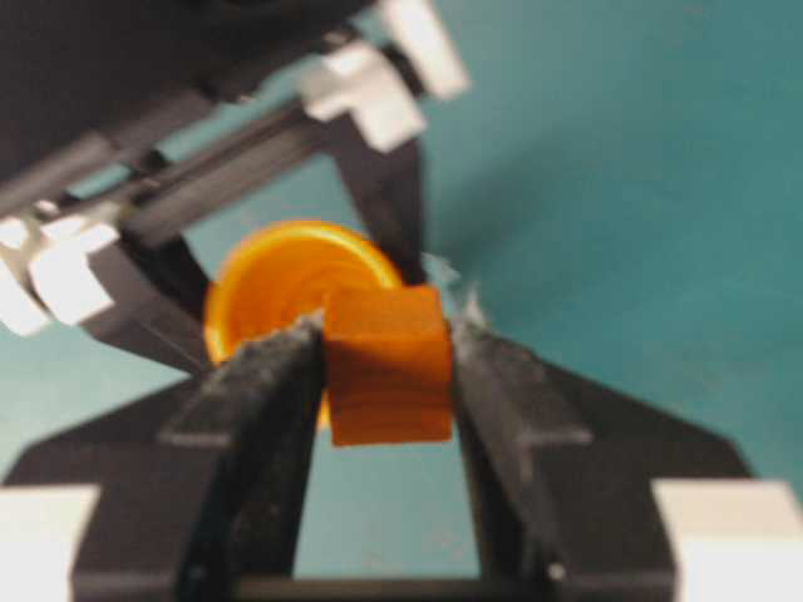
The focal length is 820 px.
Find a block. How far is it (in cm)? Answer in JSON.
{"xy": [385, 365], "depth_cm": 14.1}
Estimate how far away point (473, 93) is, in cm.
37.9
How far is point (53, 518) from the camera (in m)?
0.079
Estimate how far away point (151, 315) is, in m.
0.243
